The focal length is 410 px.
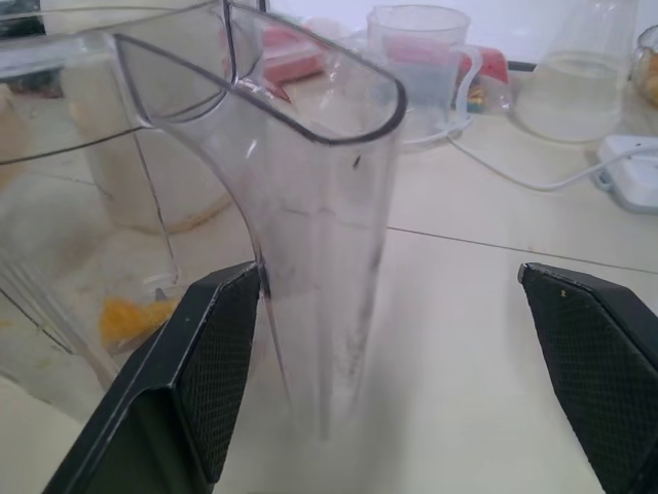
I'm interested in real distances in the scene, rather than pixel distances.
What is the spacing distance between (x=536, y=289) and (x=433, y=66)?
0.34m

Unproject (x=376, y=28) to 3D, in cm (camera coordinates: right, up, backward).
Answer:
(4.9, 19.7, -36.4)

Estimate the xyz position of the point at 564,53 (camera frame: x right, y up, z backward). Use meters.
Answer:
(0.232, 0.185, -0.383)

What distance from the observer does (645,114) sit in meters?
0.44

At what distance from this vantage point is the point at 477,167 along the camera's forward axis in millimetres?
384

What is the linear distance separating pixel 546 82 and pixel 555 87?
0.44 inches

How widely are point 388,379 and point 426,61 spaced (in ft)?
0.95

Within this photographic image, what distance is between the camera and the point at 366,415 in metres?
0.20

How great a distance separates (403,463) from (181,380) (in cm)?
16.2

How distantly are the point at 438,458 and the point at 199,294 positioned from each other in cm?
16.4

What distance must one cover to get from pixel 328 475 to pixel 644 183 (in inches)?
13.03

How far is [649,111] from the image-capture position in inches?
17.34

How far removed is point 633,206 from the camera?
320 mm

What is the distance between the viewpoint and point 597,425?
0.231 ft

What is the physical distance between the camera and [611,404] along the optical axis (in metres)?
0.07

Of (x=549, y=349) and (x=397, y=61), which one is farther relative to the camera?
(x=397, y=61)

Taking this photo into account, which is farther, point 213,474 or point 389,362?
point 389,362

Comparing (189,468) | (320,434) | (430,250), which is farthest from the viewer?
(430,250)

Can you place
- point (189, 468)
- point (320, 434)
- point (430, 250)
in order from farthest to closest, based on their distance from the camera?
point (430, 250) > point (320, 434) > point (189, 468)

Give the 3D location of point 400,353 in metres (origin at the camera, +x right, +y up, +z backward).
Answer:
(0.043, -0.060, -0.227)

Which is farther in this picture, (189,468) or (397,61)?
(397,61)

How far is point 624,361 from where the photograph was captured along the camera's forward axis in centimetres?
6.4

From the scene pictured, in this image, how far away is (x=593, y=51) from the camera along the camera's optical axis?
389 millimetres
